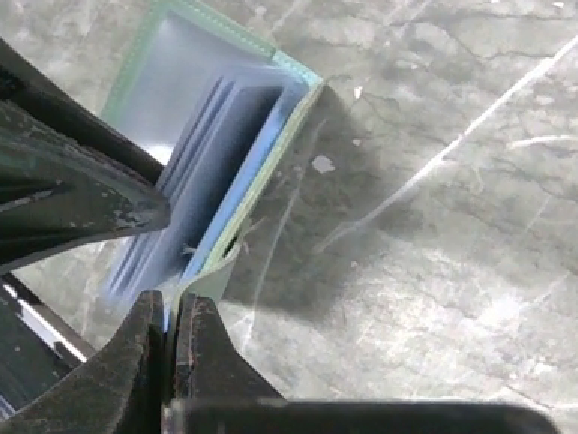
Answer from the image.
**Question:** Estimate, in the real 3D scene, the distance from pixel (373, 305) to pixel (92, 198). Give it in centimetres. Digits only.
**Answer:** 10.8

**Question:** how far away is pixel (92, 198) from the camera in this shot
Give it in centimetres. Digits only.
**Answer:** 18.8

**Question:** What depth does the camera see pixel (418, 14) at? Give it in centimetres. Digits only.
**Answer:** 22.5

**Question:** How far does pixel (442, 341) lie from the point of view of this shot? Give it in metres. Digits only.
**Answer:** 0.228

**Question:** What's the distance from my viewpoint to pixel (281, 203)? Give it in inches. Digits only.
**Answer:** 10.0

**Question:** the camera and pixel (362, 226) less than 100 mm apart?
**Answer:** No.

